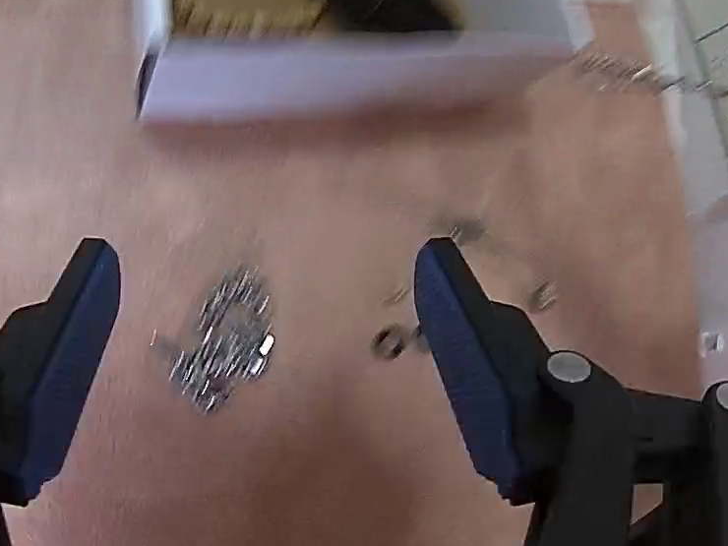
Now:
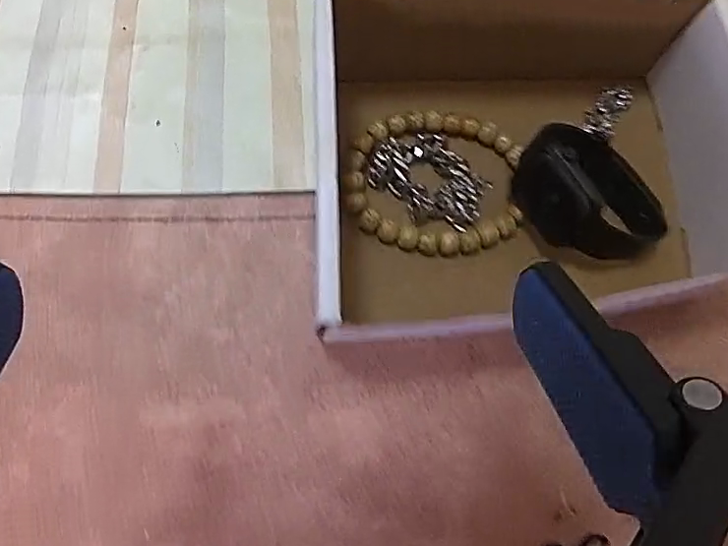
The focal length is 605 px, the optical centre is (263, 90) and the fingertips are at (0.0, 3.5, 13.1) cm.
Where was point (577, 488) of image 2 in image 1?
[401, 271]
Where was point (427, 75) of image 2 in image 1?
out of view
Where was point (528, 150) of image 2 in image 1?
out of view
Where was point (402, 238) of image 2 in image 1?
[216, 18]
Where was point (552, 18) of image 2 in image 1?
out of view
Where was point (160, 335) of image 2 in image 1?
out of view
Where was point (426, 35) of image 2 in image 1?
out of view
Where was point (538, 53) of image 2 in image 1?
out of view
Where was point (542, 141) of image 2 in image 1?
out of view
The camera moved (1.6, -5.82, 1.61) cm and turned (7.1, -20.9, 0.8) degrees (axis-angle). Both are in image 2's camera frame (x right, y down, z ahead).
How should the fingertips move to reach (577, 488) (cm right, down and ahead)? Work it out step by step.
In image 1: (401, 271)
Lens distortion: too large to triangulate
Depth ≈ 18.2 cm
Right of the camera ≈ 12.8 cm
Down from the camera ≈ 16.2 cm
From the fingertips = (right, down, depth) - fingertips = (12.8, 16.2, 18.2) - (0.0, 3.5, 13.1) = (12.8, 12.7, 5.1) cm
Between the fingers? no
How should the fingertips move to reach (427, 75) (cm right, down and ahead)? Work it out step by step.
In image 1: out of view, so can't triangulate
Depth ≈ 26.5 cm
Right of the camera ≈ 7.4 cm
Down from the camera ≈ -0.7 cm
From the fingertips = (right, down, depth) - fingertips = (7.4, -0.7, 26.5) - (0.0, 3.5, 13.1) = (7.4, -4.2, 13.4) cm
Between the fingers? no
